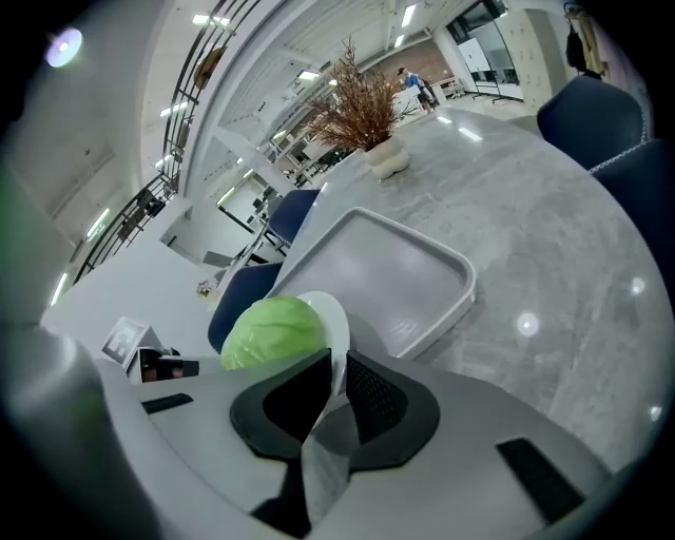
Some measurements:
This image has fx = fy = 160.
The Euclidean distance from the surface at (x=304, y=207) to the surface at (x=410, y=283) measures 65 centimeters.
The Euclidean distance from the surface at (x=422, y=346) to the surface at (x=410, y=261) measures 10 centimeters.
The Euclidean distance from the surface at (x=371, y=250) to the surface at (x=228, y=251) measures 539 centimeters.
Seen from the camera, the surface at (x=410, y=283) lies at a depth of 16 centimeters.
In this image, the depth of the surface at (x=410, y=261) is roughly 17 centimeters.
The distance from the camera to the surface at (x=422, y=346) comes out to 12 centimeters.
